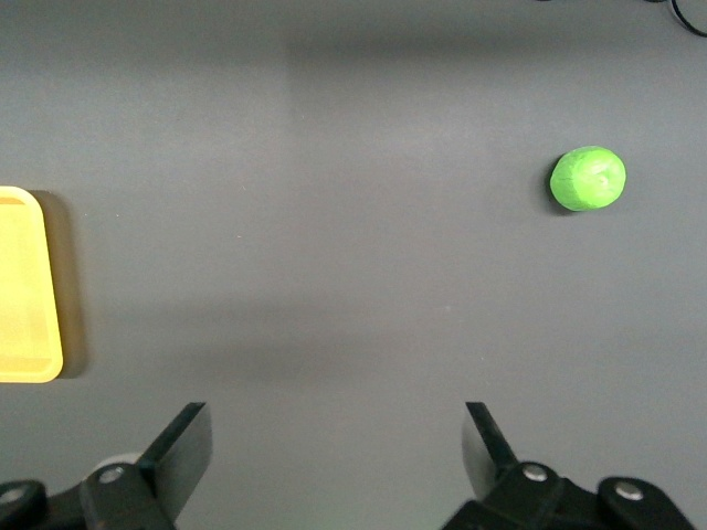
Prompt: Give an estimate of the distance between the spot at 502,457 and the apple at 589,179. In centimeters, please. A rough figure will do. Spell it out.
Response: forty-four centimetres

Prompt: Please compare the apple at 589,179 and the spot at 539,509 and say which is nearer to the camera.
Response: the spot at 539,509

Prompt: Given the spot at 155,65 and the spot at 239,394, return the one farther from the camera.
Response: the spot at 239,394

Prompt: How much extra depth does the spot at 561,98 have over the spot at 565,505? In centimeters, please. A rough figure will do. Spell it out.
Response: forty-two centimetres

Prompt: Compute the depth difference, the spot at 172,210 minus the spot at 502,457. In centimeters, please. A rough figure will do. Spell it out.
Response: forty-four centimetres

